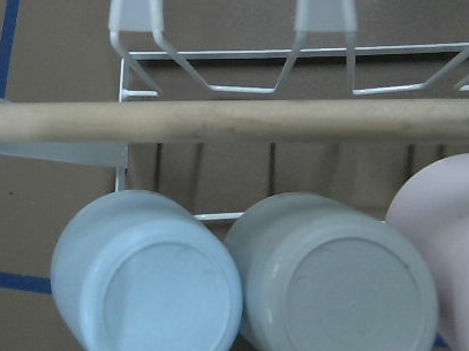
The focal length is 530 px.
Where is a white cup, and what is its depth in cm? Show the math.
Position in the image: (146, 283)
Opposite edges: (86, 349), (206, 229)
Size in the image = √((206 - 86)² + (349 - 229)²) = 170 px
Actual size ≈ 5.5 cm
Depth = focal length · actual size / size in the image = 530 · 5.5 / 170 = 17.1 cm
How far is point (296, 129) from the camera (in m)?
0.161
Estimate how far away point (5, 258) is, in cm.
35.3
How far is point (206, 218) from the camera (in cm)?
32.8
